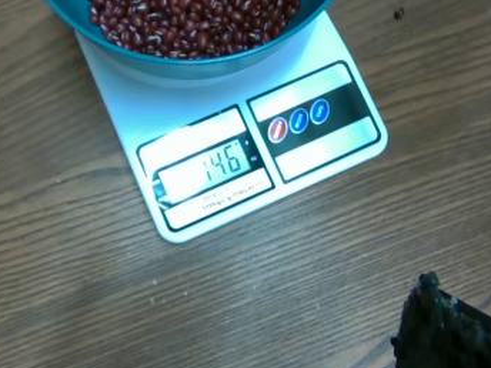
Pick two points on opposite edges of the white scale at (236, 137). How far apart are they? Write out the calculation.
Physical span ≈ 15.1 cm
Opposite edges: (122, 142), (346, 48)
Span in the image = √((346 - 122)² + (142 - 48)²) = 243 px
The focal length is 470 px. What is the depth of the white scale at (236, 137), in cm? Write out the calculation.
Depth = focal length × physical span / span in the image = 470 × 15.1 / 243 = 29.2 cm
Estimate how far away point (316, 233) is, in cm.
28.5
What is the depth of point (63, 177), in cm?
29.6
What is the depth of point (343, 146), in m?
0.28
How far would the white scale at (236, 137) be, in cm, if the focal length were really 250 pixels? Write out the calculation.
Depth = focal length × physical span / span in the image = 250 × 15.1 / 243 = 15.5 cm
